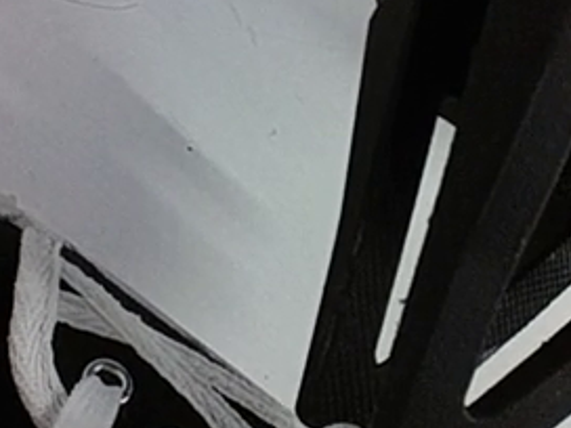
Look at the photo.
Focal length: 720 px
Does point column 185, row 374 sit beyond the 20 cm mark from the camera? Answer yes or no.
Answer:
No
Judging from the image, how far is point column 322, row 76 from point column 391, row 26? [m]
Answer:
Looks like 0.169 m.
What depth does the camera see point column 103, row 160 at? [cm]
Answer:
19.3 cm.
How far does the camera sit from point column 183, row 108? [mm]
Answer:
Estimated at 225 mm.
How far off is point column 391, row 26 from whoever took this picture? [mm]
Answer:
Its depth is about 123 mm.
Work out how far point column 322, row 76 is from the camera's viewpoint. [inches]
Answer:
11.4 in from the camera.
